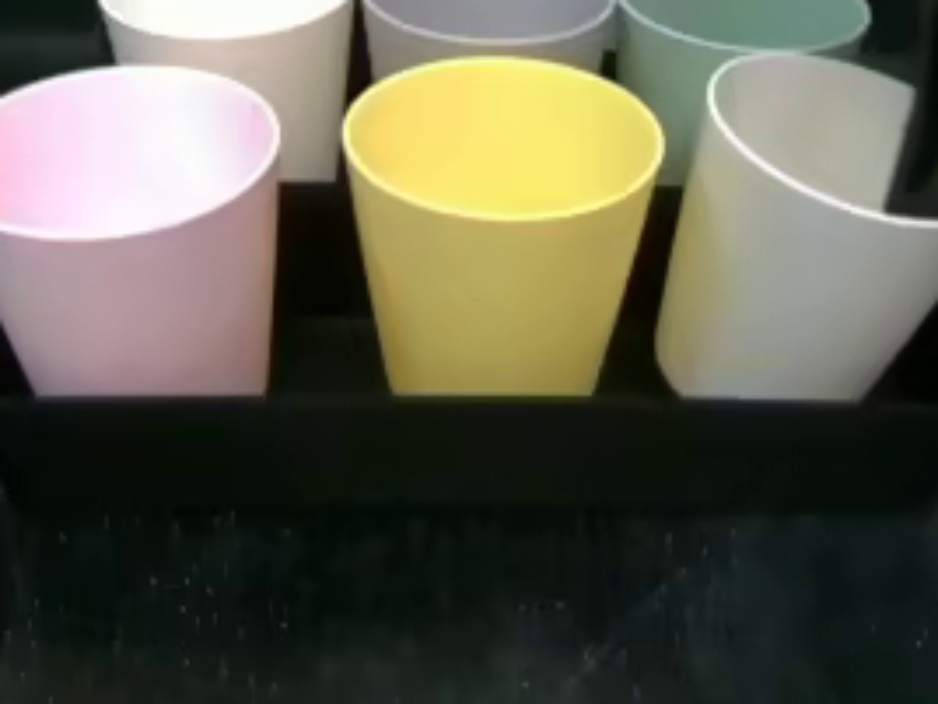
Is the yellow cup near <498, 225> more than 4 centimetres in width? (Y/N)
Y
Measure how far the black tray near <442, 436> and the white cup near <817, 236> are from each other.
~9.9 centimetres
